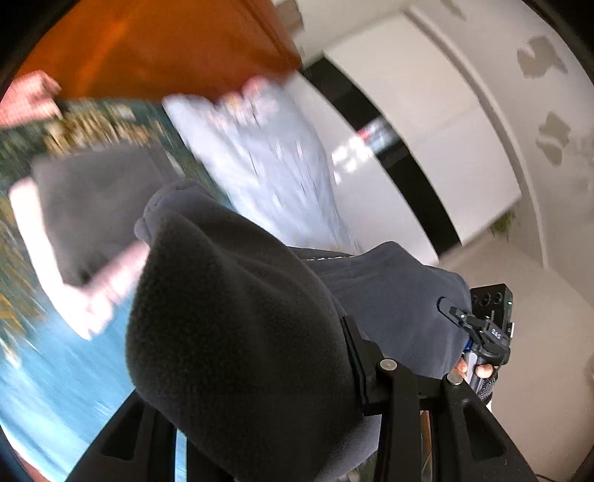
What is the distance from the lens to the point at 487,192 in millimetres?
1524

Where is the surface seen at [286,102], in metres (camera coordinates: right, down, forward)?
(-0.073, -0.793, 0.936)

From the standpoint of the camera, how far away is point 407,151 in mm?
1544

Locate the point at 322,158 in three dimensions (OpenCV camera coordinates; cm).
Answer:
(10.4, -50.1, 103.4)

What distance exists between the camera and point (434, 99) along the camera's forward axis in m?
1.281

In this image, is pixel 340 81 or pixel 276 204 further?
pixel 340 81

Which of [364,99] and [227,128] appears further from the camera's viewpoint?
[364,99]

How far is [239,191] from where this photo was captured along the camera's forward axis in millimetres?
655

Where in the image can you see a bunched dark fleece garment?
(237,326)

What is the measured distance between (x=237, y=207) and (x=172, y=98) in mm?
499

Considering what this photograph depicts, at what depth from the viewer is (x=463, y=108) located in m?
1.241

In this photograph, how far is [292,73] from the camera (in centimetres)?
115.4

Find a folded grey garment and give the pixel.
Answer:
(92, 207)

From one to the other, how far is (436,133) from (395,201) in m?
0.724

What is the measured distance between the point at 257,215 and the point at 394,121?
1.528m

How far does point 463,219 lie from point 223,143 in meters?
2.041

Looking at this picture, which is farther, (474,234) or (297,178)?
(474,234)

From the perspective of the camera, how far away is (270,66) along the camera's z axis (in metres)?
0.904

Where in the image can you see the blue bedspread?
[55, 370]

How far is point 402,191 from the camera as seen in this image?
5.578ft
